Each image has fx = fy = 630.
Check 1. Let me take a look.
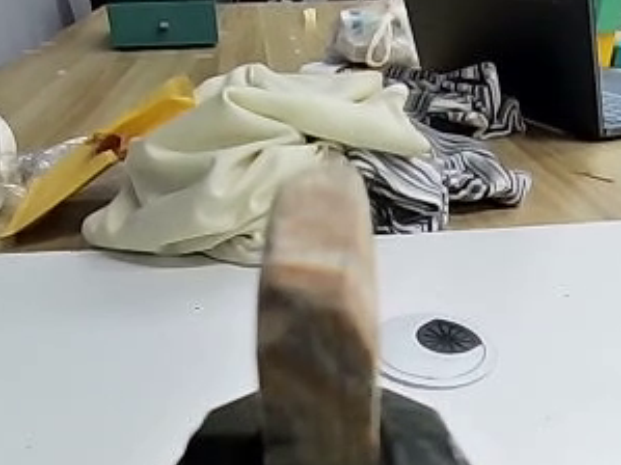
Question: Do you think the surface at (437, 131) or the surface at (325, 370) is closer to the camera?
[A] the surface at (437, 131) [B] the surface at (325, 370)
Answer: B

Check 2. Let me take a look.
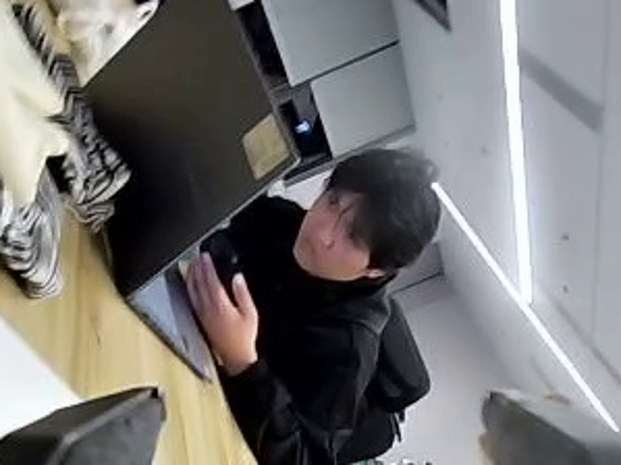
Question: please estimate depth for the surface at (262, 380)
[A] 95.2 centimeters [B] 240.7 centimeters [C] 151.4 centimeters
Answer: A

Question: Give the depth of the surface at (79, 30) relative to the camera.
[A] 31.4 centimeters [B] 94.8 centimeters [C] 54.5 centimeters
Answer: B

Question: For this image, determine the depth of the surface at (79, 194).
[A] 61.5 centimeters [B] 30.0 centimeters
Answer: A

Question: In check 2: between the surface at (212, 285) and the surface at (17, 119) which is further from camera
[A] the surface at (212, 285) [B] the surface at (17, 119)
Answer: A

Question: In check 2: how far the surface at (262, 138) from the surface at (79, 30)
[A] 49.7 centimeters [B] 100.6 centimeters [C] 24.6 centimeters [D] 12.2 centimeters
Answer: A

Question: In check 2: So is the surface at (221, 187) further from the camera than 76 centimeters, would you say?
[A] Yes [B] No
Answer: B

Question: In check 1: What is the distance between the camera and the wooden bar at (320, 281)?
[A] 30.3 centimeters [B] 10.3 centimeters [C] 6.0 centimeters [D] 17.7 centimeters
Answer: C

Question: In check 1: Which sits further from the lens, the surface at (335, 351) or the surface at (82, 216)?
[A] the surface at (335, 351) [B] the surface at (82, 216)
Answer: B

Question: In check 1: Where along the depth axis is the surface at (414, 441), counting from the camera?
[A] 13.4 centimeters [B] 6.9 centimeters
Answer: B

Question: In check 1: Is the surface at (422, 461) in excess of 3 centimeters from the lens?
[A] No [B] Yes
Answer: B

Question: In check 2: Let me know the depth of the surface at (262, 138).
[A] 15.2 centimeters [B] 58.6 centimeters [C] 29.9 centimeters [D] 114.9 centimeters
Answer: B

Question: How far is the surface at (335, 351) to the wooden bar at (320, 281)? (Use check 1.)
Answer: 0.7 centimeters.

